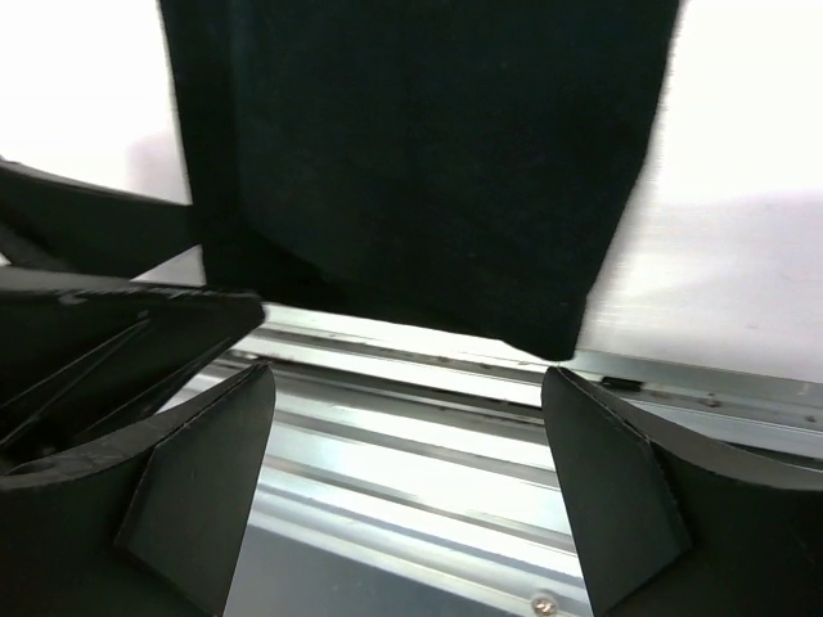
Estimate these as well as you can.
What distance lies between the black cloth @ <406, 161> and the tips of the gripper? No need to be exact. From the end effector fingertips to the black cloth @ <406, 161> it is 0.07 m.
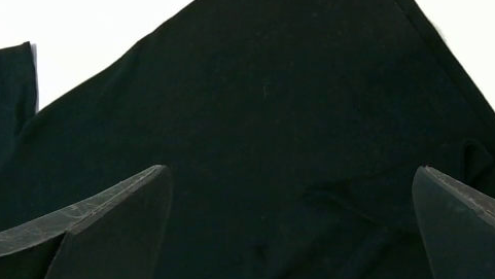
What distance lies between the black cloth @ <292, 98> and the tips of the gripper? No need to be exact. From the end effector fingertips to the black cloth @ <292, 98> it is 0.19 m.
